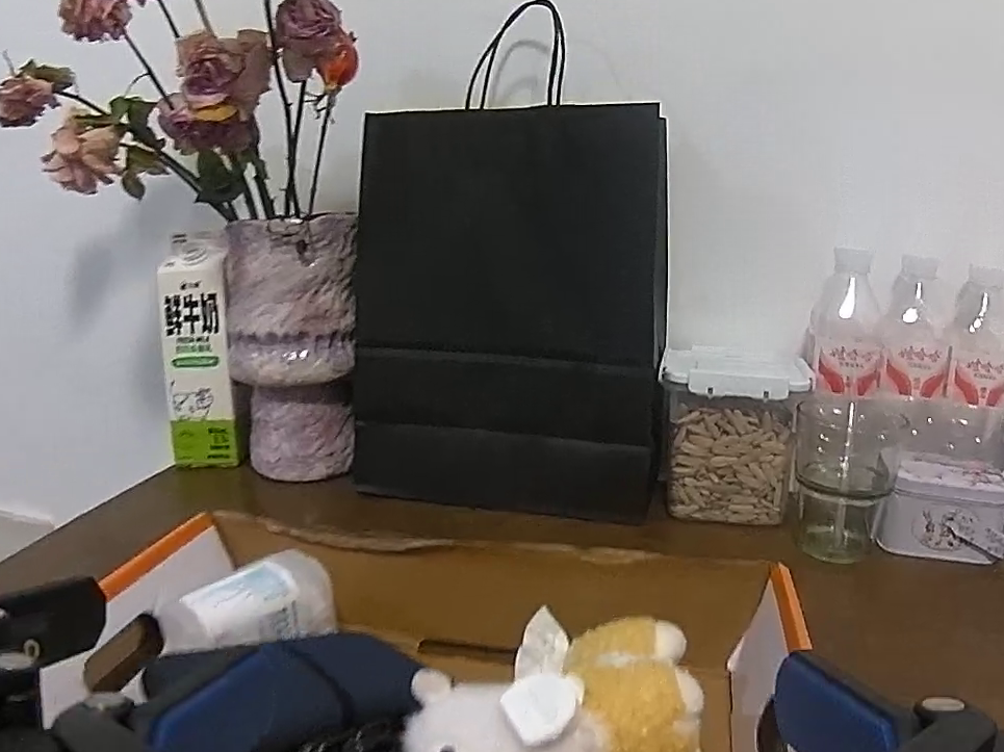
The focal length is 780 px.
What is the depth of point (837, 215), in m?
0.614
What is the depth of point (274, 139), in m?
0.612
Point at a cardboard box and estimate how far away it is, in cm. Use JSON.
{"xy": [453, 604], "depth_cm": 42.4}
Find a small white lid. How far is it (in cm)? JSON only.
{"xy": [708, 370], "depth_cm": 57.6}
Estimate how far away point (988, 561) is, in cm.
53.2
